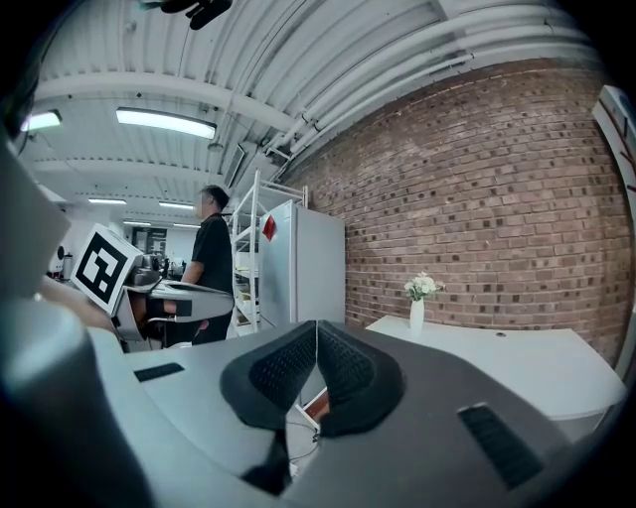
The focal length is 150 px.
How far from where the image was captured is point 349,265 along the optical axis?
1.303 m

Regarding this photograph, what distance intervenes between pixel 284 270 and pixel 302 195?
113.8 centimetres

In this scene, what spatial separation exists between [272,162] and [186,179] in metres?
2.226

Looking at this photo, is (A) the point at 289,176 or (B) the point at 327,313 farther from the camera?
(A) the point at 289,176

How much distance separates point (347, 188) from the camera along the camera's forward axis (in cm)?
135.6

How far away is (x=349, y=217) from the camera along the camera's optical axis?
4.355ft

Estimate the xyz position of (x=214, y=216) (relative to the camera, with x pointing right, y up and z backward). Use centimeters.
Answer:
(-71.6, 23.7, -89.6)

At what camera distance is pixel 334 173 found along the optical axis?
149.0 centimetres

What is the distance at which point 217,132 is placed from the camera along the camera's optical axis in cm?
162.9

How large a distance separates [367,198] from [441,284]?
33.11 inches

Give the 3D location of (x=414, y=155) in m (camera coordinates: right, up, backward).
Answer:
(0.687, 0.694, -0.873)

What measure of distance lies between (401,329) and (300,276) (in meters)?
0.687

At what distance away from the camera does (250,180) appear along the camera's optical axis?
8.122 feet

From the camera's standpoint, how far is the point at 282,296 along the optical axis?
922mm

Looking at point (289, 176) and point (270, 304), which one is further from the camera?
point (289, 176)

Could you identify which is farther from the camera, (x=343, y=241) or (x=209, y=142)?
(x=209, y=142)

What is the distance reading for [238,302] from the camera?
1711mm
